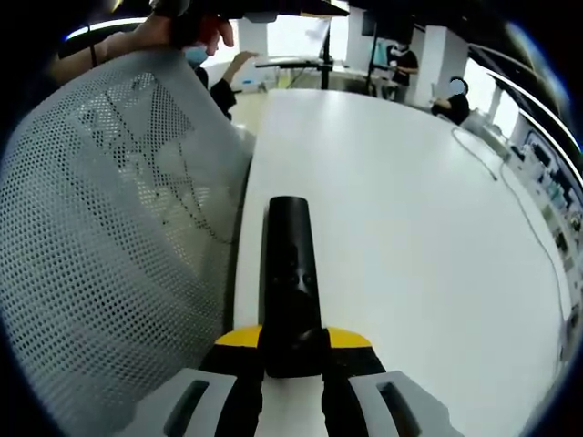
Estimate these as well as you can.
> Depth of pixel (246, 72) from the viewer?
264.3 centimetres
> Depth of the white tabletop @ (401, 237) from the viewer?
17.2 centimetres
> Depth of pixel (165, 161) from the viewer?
13.3 centimetres
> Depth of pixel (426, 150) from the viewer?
30.3 centimetres
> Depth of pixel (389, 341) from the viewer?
11.6 centimetres
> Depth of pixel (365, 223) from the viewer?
18.0 centimetres
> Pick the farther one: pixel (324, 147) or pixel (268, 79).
Pixel (268, 79)
